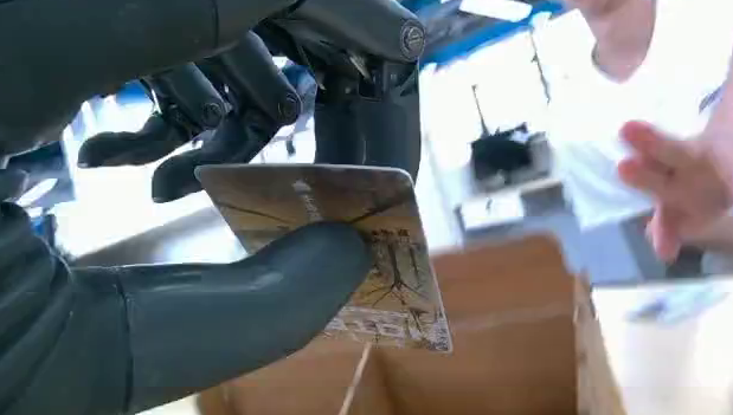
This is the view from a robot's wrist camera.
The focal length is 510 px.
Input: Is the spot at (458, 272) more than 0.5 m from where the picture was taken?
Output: no
